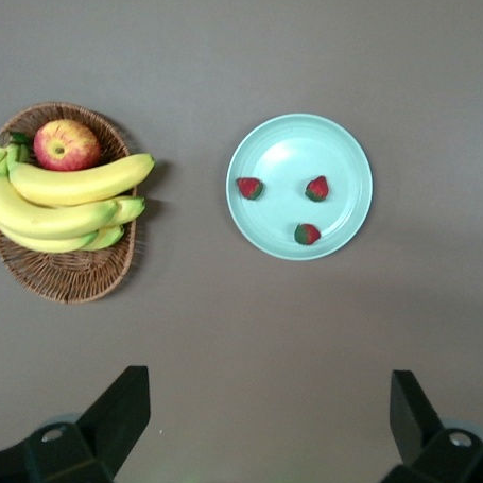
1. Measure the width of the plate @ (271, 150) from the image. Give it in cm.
20.2 centimetres.
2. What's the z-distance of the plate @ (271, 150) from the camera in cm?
57.3 centimetres.
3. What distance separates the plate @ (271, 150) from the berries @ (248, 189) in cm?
6.4 centimetres.
